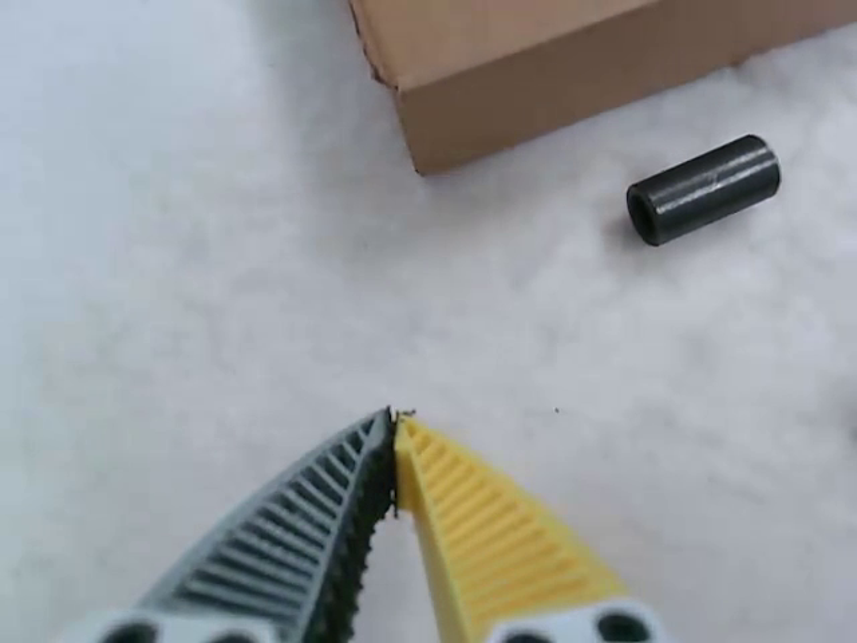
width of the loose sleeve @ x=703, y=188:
0.017 m
